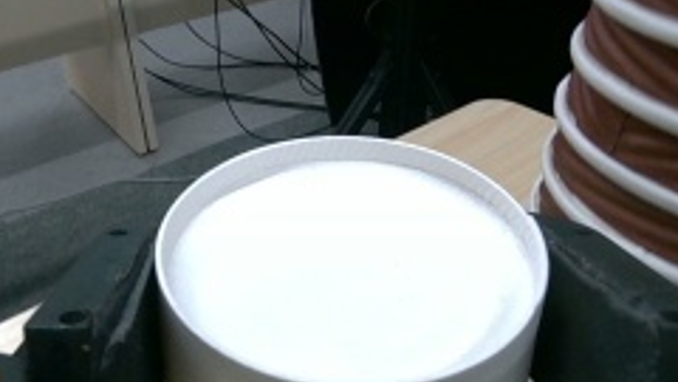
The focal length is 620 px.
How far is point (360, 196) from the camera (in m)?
0.102
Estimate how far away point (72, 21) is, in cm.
136.2
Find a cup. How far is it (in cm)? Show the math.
Pixel: (354, 256)
Opposite edges: (165, 343), (532, 343)
Span in pixels = 532 - 165 = 367 px
True span ≈ 4.9 cm
Distance = focal length * true span / span in pixels = 620 * 4.9 / 367 = 8.3 cm
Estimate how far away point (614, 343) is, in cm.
7.5
